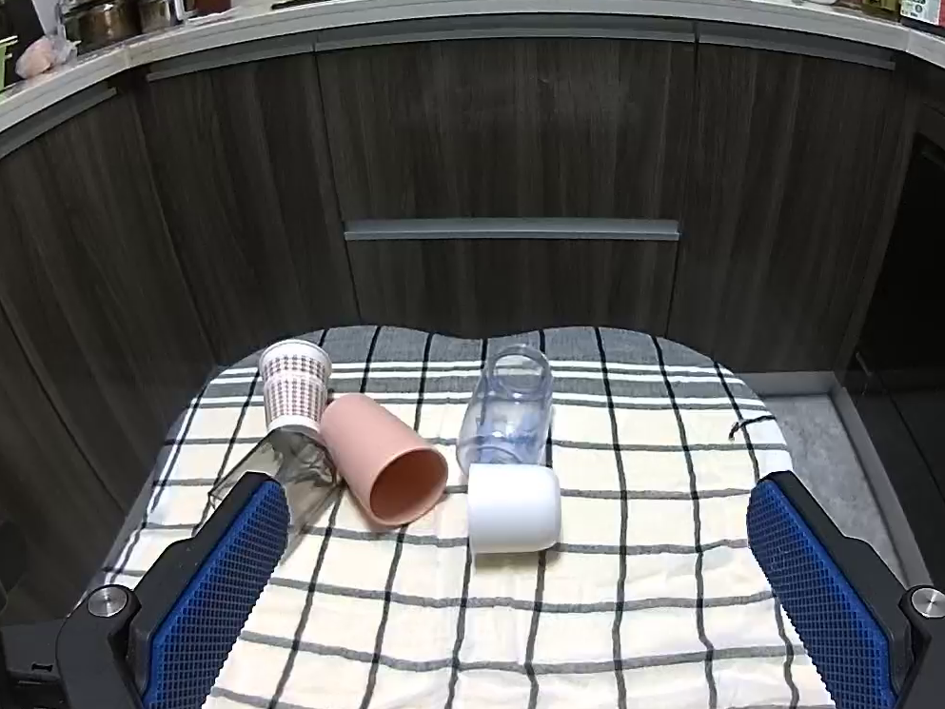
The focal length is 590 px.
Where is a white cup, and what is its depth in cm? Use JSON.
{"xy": [513, 507], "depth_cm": 39.5}
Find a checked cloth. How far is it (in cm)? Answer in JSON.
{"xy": [508, 660], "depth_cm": 35.1}
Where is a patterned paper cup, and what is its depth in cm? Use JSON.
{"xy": [296, 384], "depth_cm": 50.4}
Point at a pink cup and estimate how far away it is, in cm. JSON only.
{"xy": [383, 459], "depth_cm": 41.8}
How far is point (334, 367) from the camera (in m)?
0.616
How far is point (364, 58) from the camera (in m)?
0.841
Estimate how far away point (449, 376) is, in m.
0.600
